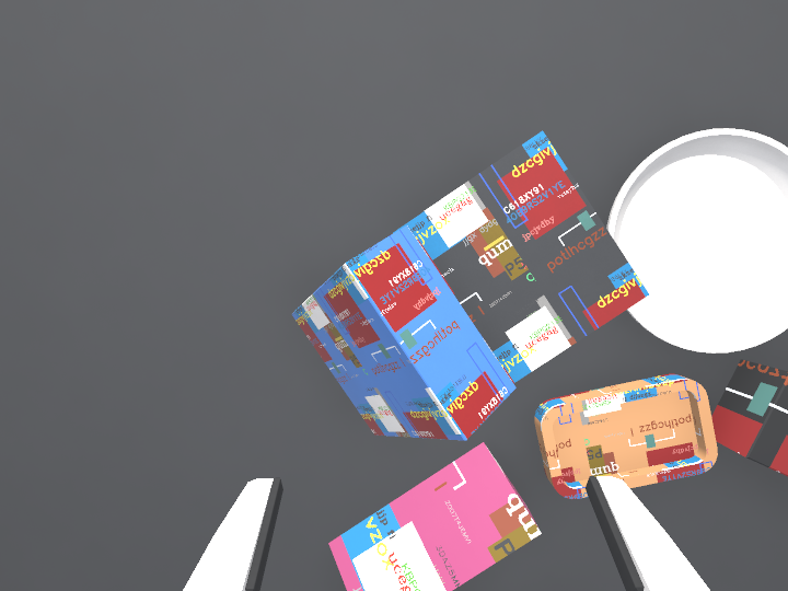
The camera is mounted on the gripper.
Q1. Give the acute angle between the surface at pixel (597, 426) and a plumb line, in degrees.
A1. 90

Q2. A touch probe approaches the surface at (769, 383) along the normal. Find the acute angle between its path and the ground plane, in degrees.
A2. 0

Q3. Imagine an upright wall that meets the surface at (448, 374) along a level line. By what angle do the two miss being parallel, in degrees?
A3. 58

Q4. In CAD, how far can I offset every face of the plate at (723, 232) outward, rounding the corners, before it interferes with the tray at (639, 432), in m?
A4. 0.018

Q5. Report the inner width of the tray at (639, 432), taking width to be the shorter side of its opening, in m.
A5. 0.048

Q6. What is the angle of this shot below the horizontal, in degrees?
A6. 87

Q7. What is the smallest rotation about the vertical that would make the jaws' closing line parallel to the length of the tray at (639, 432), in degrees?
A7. 12

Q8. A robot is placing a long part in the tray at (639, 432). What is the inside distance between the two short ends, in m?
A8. 0.092

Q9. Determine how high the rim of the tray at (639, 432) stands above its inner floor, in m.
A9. 0.008

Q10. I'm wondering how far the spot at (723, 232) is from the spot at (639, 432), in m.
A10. 0.139

